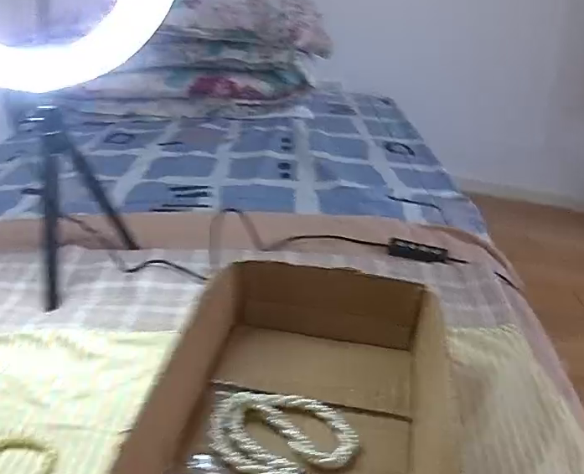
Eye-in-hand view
[request] Please identify which of the switch at x=421, y=249 and the cardboard box at x=173, y=390 is nearest the camera.
[reply] The cardboard box
[request] Find the real distance, not the image one, between the switch at x=421, y=249 and the surface at x=335, y=175.
[reply] Approx. 319 mm
[request] Need depth of the surface at x=155, y=63 from the camera.
[reply] Approx. 1151 mm
[request] Determine whether the surface at x=80, y=223 is located at a distance greater than 400 mm from the camera.
[reply] Yep
[request] Determine whether the surface at x=154, y=37 is positioned at a distance of less than 590 mm from the camera.
[reply] Nope
[request] Please report the distance between the lens and the surface at x=335, y=175.
[reply] Approx. 869 mm
[request] distance the surface at x=232, y=337 and the cardboard box at x=173, y=390
[reply] Approx. 112 mm
[request] depth of the surface at x=457, y=200
[reply] Approx. 811 mm
